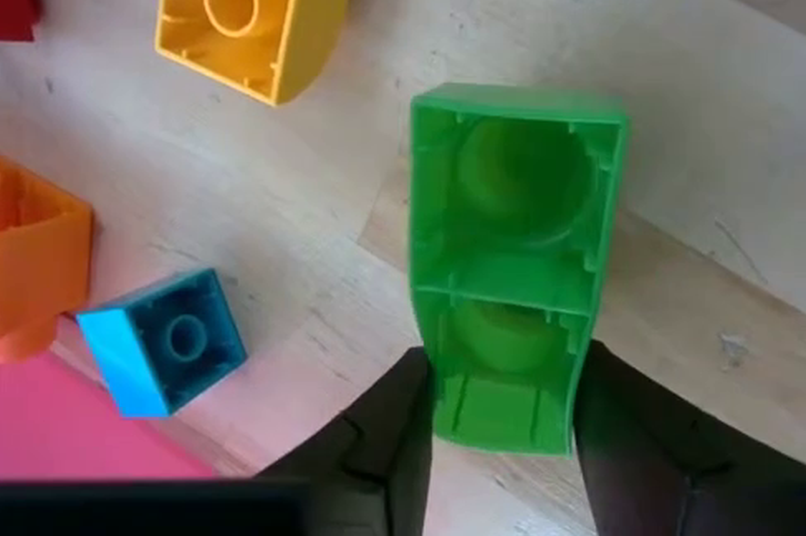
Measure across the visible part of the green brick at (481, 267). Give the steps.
True size ≈ 3.1 cm
Edge pixels: (410, 262), (604, 277)
Size in the image = sqrt((604 - 410)^2 + (277 - 262)^2) = 195 px
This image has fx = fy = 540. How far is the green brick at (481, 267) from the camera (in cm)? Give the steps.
Distance = focal length * true size / size in the image = 540 * 3.1 / 195 = 8.6 cm
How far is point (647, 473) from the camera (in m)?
0.070
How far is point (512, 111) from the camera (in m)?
0.074
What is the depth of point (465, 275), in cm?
9.2
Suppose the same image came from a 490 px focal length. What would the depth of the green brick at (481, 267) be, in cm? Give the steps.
Distance = focal length * true size / size in the image = 490 * 3.1 / 195 = 7.8 cm
